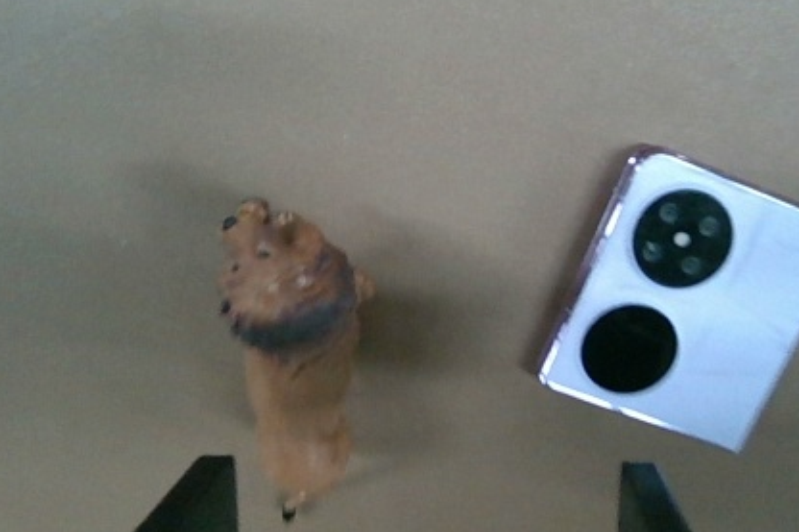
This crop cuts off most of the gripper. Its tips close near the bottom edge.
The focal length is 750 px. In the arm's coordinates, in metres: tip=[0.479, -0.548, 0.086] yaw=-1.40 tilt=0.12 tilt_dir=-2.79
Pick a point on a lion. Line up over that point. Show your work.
Lion: at (290, 287)
Going straight down, the gripper lands at: (438, 365)
Error right in the picture: about -0.030 m
Error up in the picture: about 0.047 m
Picture right, in the arm's axes = (cos(yaw), sin(yaw)) = (cos(-1.40), sin(-1.40)) = (0.170, -0.985)
Picture up, in the arm's axes = (-sin(yaw), cos(yaw)) = (0.985, 0.170)
Move = error right * picture right + error up * picture up = -0.030 * (0.170, -0.985) + 0.047 * (0.985, 0.170) = (0.041, 0.038) m
New position = tip + move = (0.479, -0.548) + (0.041, 0.038) = (0.520, -0.510) m
Length of the move = sqrt(0.041^2 + 0.038^2) = 0.056 m
Lined up already (within 0.02 m)? 0.056 >= 0.02, so no
